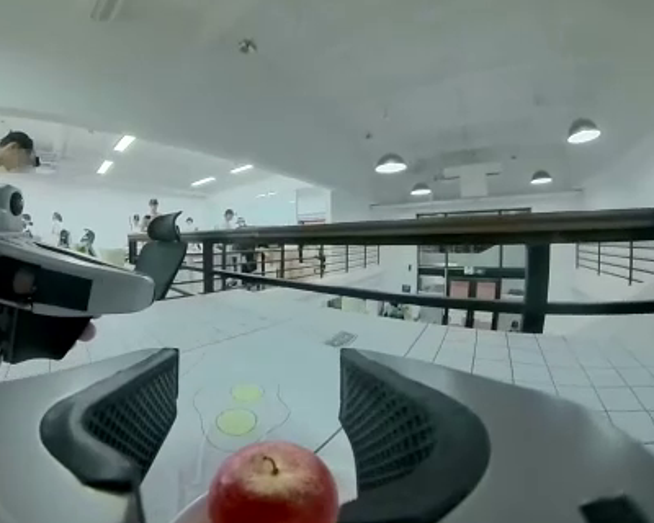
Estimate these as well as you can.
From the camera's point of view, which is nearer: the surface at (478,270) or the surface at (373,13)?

surface at (373,13)

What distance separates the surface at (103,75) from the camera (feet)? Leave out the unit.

4.3

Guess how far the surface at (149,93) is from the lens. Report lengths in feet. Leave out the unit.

5.8

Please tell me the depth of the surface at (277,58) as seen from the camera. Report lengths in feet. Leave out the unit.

8.2

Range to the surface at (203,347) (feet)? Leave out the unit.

1.4

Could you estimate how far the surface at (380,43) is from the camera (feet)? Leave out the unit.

8.0

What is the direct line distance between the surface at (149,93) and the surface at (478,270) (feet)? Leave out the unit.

26.8

